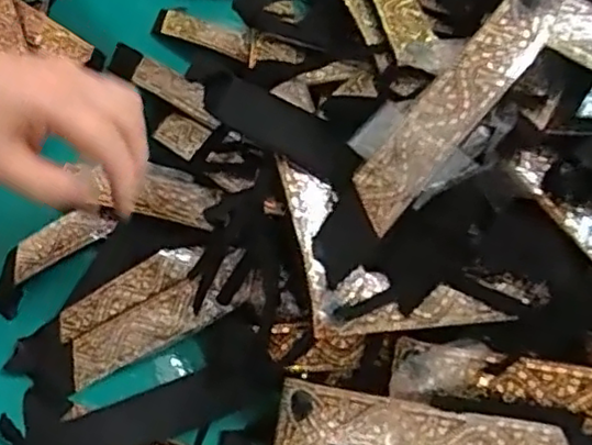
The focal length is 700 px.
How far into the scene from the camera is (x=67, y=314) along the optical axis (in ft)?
1.442

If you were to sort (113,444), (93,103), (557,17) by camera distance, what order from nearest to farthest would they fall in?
(93,103), (557,17), (113,444)

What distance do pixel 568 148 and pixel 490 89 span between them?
60 millimetres

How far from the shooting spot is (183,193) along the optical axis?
460 millimetres

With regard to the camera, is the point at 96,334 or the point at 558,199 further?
the point at 96,334

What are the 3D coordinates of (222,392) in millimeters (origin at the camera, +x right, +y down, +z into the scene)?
(-46, 102, 425)

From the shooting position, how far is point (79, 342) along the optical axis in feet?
1.418

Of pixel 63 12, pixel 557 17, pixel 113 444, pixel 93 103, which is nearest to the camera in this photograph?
pixel 93 103

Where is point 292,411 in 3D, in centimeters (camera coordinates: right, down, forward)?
(-0.4, 10.5, 40.2)

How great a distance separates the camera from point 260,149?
0.392 meters

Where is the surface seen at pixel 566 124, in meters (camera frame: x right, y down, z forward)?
(0.134, -0.050, 0.385)

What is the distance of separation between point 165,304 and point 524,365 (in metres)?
0.204

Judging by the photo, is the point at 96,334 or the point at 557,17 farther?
the point at 96,334

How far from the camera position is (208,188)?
18.25 inches

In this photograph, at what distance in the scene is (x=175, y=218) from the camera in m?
0.453

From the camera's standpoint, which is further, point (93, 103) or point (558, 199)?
point (558, 199)

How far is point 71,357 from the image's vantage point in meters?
0.431

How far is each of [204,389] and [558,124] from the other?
24.5 centimetres

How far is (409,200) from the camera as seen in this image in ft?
1.185

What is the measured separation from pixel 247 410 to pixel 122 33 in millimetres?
330

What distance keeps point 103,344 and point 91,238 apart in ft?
0.258

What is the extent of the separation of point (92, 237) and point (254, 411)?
158 mm

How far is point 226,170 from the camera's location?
1.451 ft
